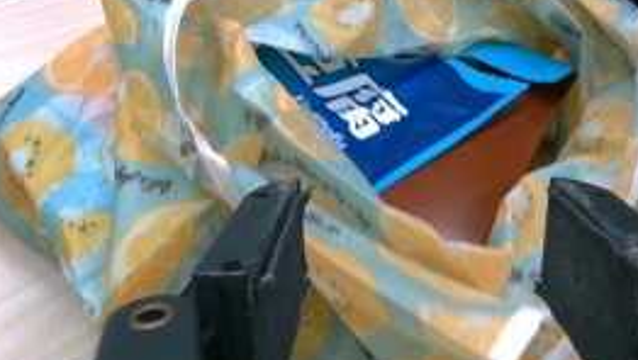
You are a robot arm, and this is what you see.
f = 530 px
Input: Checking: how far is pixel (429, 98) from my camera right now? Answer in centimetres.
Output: 26.9 centimetres
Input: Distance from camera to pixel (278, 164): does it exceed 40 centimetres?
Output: nope
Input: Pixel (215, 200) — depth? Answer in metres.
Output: 0.197 metres
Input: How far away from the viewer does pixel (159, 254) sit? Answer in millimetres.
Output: 187 millimetres
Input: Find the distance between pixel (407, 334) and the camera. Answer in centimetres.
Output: 15.0 centimetres
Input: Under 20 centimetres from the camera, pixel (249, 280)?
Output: yep
